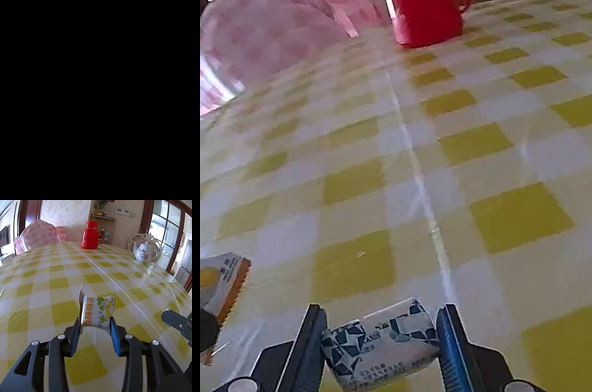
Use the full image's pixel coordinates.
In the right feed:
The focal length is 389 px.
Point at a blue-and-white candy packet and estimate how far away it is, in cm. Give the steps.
Location: (380, 343)
Opposite edges: (329, 366), (435, 327)
Span in pixels = sqrt((435 - 329)^2 + (366 - 327)^2) = 113 px
Real span ≈ 3.3 cm
Depth = focal length * real span / span in pixels = 389 * 3.3 / 113 = 11.4 cm
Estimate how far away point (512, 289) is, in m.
0.197
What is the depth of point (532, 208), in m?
0.241
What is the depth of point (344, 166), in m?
0.376
